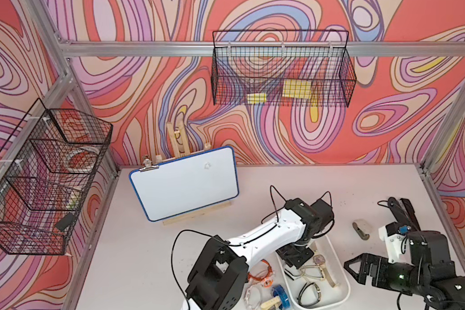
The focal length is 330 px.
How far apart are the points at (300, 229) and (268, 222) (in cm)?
7.2
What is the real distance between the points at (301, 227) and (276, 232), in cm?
6.3
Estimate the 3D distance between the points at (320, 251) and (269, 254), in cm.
38.7
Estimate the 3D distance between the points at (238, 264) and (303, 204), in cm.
23.3
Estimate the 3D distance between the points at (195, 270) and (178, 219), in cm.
45.1
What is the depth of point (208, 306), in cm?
59.8
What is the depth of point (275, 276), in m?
0.944
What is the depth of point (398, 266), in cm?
68.3
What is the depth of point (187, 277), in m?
0.627
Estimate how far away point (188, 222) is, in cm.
105.0
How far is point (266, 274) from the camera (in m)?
0.918
